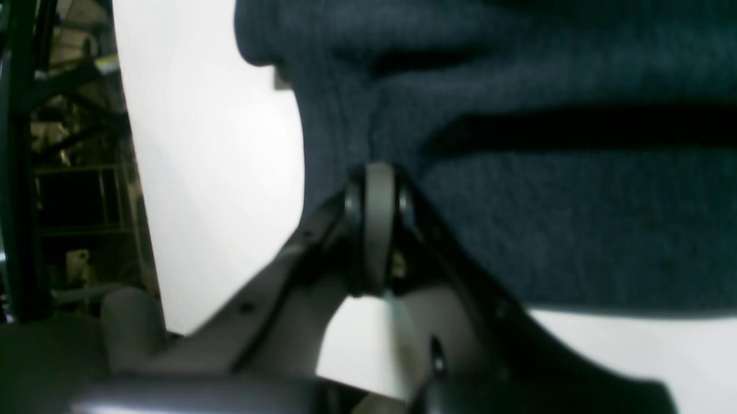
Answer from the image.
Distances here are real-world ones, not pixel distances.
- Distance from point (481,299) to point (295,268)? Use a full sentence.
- The actual distance between point (295,268) and point (481,299) is close to 42 millimeters.
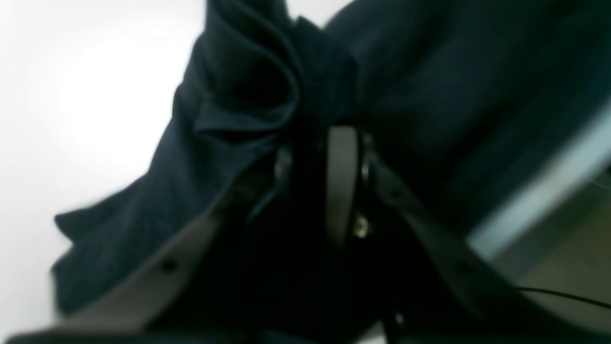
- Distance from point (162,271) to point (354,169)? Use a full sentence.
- The actual distance between point (354,169) and point (162,271) is close to 60 millimeters.
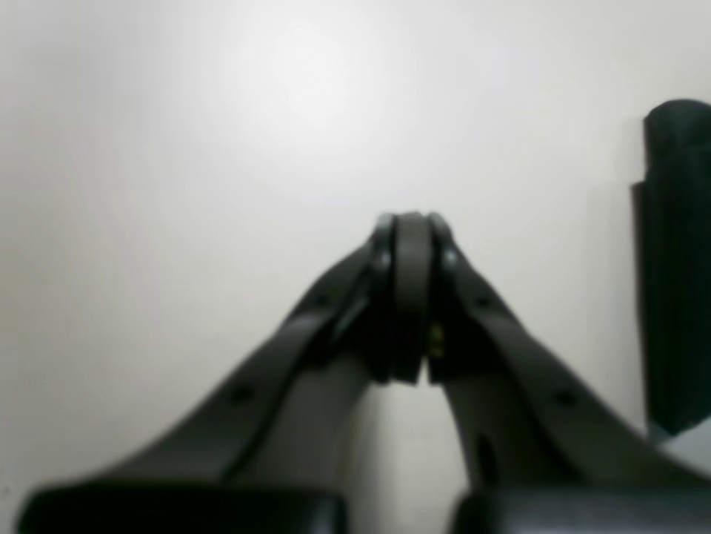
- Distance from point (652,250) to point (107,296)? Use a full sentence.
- The actual distance between point (107,296) and point (652,250) is close to 215 millimeters.
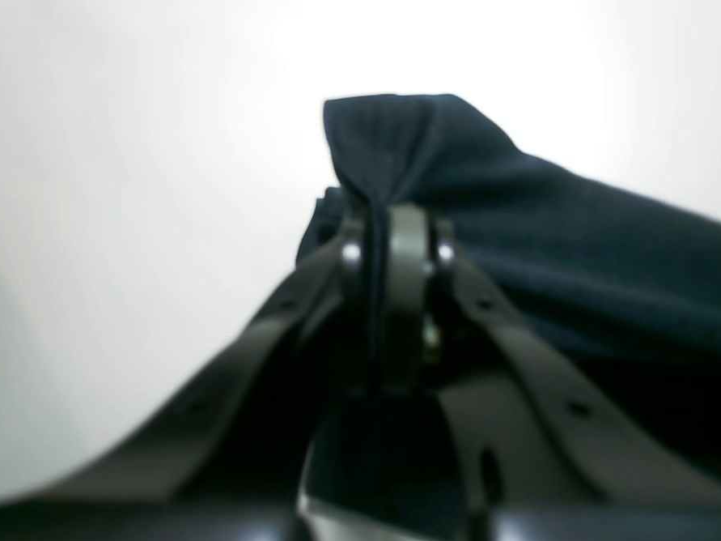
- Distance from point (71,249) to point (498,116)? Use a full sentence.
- The actual distance between point (498,116) and point (71,249) is close to 223 millimeters.
